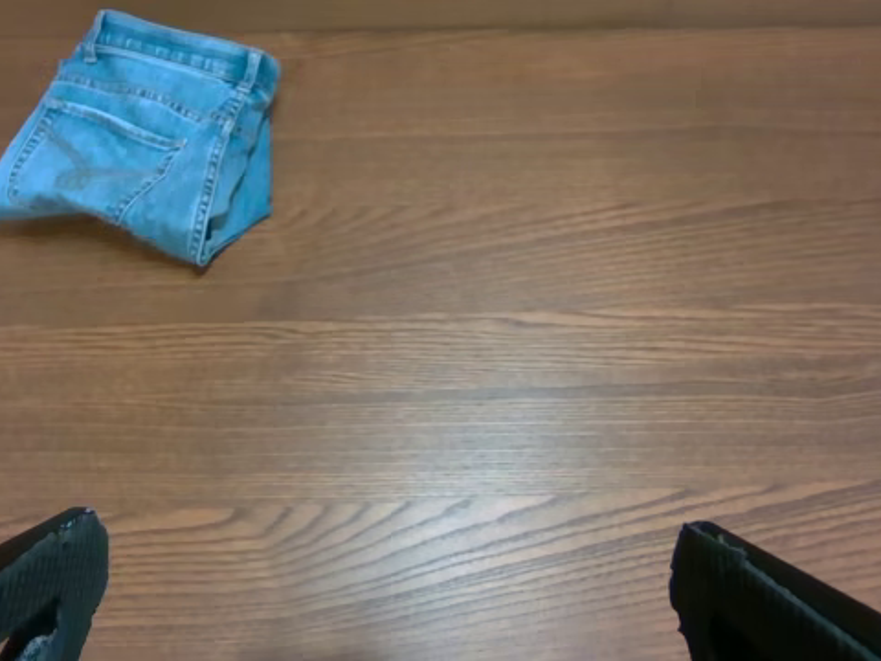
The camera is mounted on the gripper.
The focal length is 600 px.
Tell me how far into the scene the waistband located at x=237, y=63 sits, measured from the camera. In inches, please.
22.6 inches
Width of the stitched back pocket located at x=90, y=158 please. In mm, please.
120 millimetres
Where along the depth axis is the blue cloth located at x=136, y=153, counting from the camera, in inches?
21.4 inches
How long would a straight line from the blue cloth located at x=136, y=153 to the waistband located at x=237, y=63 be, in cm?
13.2 centimetres
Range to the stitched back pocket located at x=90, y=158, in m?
0.531 metres
